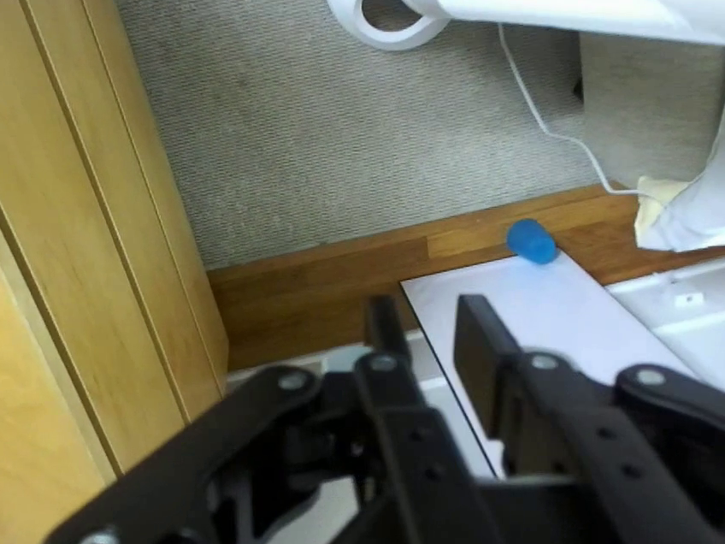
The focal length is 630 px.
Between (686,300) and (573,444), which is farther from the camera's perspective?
(686,300)

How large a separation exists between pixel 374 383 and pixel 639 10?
31.4 cm

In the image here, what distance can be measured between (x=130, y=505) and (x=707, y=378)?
1187 mm

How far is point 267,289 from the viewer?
3.934 feet

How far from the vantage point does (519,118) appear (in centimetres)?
114.5

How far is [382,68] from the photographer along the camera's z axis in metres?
1.070

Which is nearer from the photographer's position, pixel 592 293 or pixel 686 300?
pixel 592 293

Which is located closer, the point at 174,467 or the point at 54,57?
the point at 174,467

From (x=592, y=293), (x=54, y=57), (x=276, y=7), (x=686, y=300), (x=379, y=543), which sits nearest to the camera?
(x=379, y=543)

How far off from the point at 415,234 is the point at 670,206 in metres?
0.498

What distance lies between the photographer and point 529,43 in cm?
109.5

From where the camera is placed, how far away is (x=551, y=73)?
1121 mm

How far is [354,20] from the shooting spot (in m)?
1.007

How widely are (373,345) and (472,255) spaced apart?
1118 mm

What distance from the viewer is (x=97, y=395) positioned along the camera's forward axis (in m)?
0.495

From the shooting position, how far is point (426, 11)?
0.801 m

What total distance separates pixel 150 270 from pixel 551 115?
0.771 m

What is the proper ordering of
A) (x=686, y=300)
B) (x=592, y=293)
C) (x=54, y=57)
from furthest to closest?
(x=686, y=300)
(x=592, y=293)
(x=54, y=57)

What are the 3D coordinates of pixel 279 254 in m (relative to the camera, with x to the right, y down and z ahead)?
(-0.158, -0.033, 1.173)

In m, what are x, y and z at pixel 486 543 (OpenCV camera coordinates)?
(0.014, 0.032, 0.075)

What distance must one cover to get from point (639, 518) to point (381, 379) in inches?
2.09

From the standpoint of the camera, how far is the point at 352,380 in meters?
0.129

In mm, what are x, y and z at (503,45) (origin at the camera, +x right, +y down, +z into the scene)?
(234, -382, 1084)
